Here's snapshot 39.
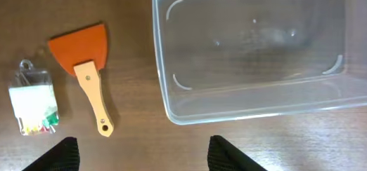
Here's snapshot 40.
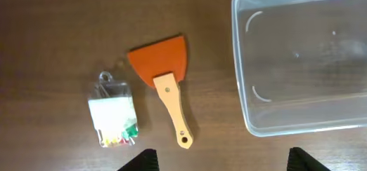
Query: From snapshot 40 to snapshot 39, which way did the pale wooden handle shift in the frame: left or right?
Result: Left.
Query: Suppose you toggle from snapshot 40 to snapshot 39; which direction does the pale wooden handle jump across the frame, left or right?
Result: Left.
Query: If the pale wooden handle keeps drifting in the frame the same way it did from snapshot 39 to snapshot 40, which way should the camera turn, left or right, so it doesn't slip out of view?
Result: Right.
